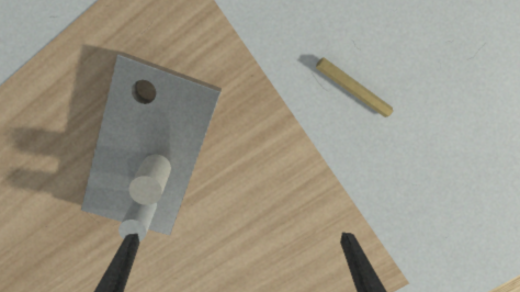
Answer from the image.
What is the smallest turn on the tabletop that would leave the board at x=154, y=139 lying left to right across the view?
approximately 68 degrees

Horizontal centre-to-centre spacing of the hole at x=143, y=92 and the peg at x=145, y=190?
approximately 0.045 meters

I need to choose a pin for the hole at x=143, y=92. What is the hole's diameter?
approximately 0.013 meters

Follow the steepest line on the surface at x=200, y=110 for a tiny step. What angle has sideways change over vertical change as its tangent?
approximately 90 degrees

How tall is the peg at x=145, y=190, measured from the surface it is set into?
approximately 0.029 meters

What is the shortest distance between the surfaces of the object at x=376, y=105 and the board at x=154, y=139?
approximately 0.055 meters

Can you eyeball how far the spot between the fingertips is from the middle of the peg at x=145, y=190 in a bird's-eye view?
approximately 0.048 meters

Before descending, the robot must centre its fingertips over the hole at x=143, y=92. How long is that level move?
approximately 0.061 meters

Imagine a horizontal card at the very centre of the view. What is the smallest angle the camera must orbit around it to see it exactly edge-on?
approximately 69 degrees

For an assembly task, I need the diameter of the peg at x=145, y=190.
approximately 0.017 meters

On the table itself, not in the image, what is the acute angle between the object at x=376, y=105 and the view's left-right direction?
approximately 35 degrees

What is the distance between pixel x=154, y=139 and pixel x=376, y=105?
approximately 0.131 meters

